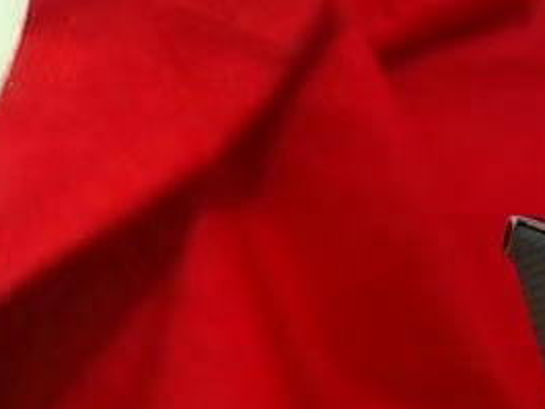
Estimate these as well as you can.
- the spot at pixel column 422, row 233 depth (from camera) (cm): 14
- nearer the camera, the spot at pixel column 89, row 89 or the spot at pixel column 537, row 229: spot at pixel column 537, row 229
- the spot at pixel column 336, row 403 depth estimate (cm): 13
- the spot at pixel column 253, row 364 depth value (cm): 14
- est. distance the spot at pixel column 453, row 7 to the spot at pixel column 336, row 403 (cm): 8
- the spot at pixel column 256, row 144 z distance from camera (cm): 15
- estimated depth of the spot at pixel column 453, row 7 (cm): 16
